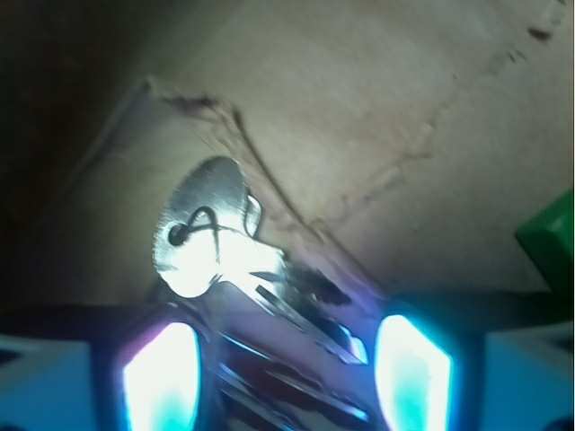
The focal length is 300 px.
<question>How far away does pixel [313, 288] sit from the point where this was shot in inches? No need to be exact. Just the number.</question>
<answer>3</answer>
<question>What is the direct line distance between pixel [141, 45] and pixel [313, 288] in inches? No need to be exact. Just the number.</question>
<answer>3</answer>
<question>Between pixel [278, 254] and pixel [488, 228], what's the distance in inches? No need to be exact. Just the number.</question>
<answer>2</answer>
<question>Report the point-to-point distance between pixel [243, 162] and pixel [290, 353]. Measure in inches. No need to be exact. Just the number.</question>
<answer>2</answer>
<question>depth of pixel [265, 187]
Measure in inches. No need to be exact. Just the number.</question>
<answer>3</answer>
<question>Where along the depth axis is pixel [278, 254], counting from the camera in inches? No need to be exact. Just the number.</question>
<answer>3</answer>
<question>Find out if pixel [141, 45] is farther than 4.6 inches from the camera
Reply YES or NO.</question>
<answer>NO</answer>
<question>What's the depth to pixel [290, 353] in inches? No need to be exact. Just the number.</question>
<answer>3</answer>
